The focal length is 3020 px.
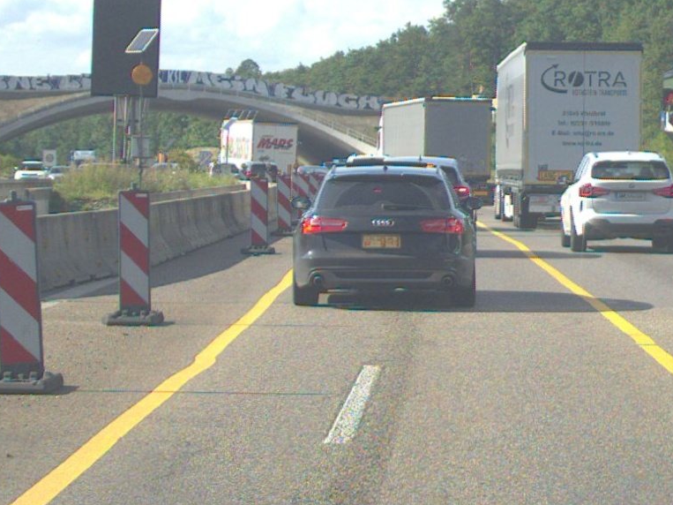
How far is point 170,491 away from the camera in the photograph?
45.2ft

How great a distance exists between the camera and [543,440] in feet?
53.5

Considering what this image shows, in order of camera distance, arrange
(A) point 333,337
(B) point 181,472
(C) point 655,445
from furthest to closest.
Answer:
(A) point 333,337 > (C) point 655,445 > (B) point 181,472

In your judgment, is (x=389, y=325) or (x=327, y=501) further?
(x=389, y=325)

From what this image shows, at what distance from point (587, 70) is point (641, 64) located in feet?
3.90

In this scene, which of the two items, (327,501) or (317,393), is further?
(317,393)

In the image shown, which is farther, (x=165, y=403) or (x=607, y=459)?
(x=165, y=403)

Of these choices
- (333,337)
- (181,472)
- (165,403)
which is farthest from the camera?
(333,337)

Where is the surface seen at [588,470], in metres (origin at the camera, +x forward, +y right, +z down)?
(14.75, 1.23, 1.06)

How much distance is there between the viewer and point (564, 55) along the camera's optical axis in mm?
64644

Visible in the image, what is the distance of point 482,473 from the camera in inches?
578

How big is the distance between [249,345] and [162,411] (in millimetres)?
6359

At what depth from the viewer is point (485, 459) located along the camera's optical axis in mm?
15229

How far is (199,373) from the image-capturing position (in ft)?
68.2

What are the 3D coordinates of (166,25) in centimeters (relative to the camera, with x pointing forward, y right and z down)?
(6225, -348, -462)

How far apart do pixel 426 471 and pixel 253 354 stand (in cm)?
855

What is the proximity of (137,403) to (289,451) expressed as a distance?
3.15 metres

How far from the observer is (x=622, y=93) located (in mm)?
64679

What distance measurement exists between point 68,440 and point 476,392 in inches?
167

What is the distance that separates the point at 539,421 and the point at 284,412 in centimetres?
157

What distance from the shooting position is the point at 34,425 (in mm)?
17101

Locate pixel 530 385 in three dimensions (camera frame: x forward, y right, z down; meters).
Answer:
(20.13, 1.29, 0.88)

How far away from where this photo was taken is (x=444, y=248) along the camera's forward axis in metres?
29.5
